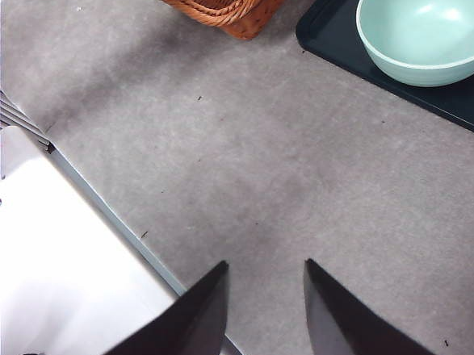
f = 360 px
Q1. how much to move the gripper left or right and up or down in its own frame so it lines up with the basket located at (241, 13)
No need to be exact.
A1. The sideways and vertical offset from the gripper's axis to the basket located at (241, 13) is 2 centimeters to the left and 10 centimeters up.

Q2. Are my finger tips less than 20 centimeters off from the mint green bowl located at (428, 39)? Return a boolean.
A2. False

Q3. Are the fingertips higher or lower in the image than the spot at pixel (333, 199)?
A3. The fingertips are lower in the image.

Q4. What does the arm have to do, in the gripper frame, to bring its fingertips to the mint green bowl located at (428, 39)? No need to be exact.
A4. It's 15 centimeters to the right, 8 centimeters up and 26 centimeters forward in the gripper's frame.

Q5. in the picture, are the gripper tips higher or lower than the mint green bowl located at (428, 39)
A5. In the picture, the gripper tips appear lower than the mint green bowl located at (428, 39).

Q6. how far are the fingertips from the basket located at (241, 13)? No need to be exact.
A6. The fingertips are 29 centimeters from the basket.

